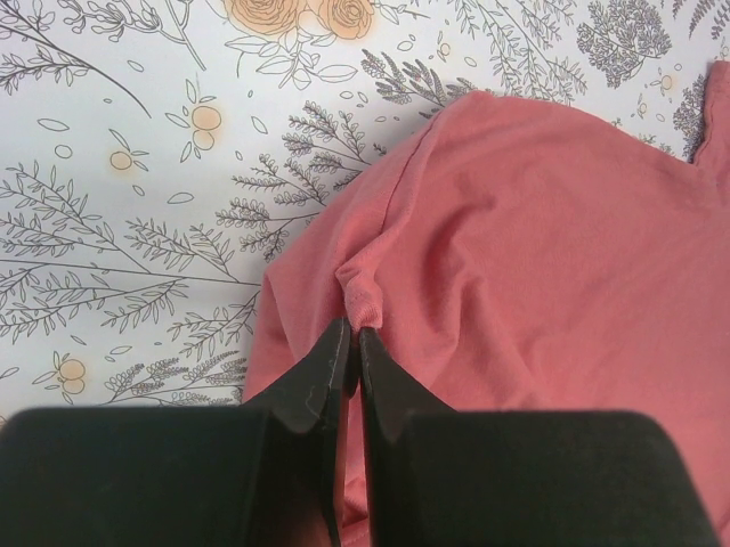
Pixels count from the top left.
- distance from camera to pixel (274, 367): 21.6 centimetres
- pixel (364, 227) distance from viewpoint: 17.7 centimetres
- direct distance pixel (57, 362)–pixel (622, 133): 33.4 centimetres
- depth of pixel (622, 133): 27.4 centimetres
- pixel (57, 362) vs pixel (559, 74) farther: pixel (559, 74)
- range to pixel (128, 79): 19.5 centimetres
